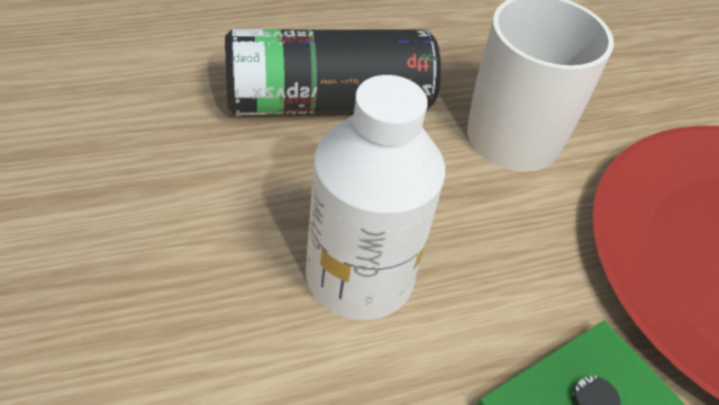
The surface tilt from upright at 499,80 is 1°.
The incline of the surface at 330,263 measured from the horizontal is 90°.
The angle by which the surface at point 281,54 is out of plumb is 63°.
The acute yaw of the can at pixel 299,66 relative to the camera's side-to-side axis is 8°.
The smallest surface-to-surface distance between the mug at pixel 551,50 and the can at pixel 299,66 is 2cm.
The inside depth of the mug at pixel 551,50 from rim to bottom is 8cm.
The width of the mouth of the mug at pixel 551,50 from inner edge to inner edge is 6cm.
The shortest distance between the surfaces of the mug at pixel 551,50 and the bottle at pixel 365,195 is 9cm.
